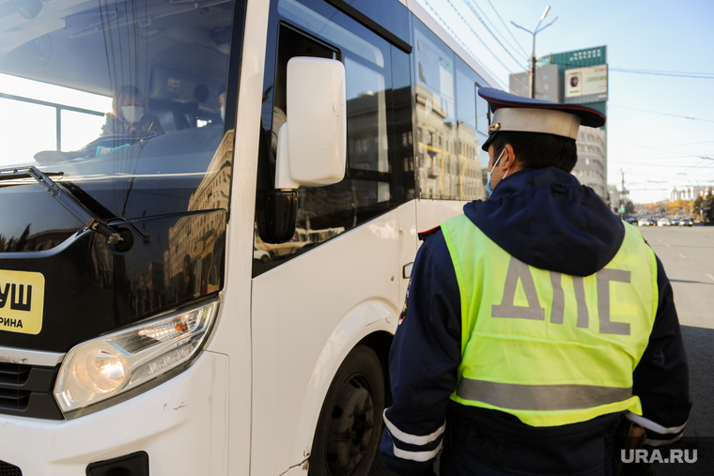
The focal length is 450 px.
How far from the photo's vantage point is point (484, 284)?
120cm

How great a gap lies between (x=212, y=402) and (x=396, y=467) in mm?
644

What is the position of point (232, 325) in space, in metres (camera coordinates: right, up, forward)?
(-0.44, -0.31, 1.59)

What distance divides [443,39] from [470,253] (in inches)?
130

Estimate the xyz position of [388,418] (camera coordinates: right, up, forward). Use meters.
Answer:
(0.09, -0.52, 1.30)

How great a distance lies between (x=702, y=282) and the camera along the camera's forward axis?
10.2 meters

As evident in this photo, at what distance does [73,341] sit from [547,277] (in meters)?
1.40

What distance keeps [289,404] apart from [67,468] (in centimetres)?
78

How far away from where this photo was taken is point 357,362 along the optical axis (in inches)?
94.8

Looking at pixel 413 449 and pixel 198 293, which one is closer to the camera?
pixel 413 449

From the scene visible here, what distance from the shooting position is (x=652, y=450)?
146 cm

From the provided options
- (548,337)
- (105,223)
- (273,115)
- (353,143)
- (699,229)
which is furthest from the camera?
(699,229)

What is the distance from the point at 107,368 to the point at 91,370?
0.04 m

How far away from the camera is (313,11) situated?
6.89ft

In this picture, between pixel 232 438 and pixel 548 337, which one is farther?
pixel 232 438

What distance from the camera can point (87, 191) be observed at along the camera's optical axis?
1524mm

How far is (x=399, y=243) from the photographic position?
9.35 feet

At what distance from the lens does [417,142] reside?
10.5ft

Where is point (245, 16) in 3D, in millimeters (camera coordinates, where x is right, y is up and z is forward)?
(-421, 839, 1710)

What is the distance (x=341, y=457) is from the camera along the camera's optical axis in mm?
2334

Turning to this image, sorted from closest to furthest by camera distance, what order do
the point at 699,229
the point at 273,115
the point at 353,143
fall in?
the point at 273,115, the point at 353,143, the point at 699,229

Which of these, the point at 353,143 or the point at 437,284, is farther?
the point at 353,143

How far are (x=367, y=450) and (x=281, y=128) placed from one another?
185 centimetres
